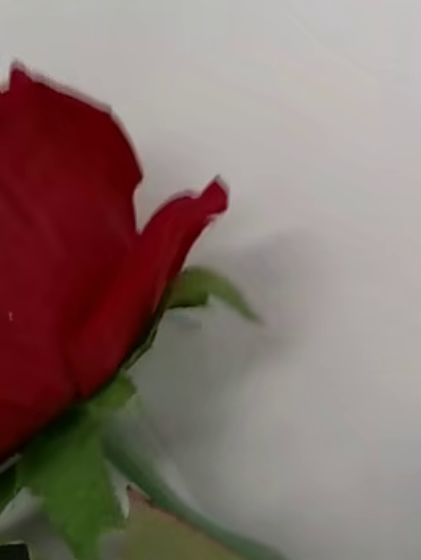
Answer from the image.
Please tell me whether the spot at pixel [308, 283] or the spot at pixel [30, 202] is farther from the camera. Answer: the spot at pixel [308, 283]
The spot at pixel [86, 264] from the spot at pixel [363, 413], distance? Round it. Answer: 8 cm
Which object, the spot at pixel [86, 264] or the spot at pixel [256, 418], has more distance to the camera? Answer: the spot at pixel [256, 418]
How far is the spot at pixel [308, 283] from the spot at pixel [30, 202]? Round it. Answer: 8 cm
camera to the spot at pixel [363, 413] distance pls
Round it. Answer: 15 cm
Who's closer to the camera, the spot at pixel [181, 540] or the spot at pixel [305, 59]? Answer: the spot at pixel [181, 540]
